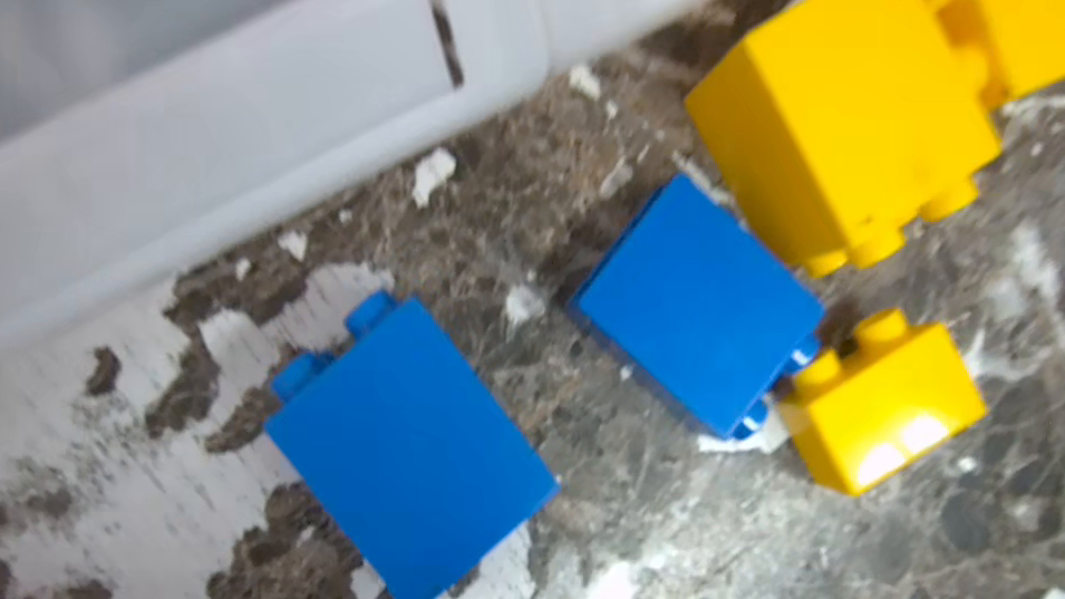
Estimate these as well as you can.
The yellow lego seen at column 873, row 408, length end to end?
1.4 inches
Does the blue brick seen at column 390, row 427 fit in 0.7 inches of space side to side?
No
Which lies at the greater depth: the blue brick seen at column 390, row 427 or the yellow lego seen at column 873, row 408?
The yellow lego
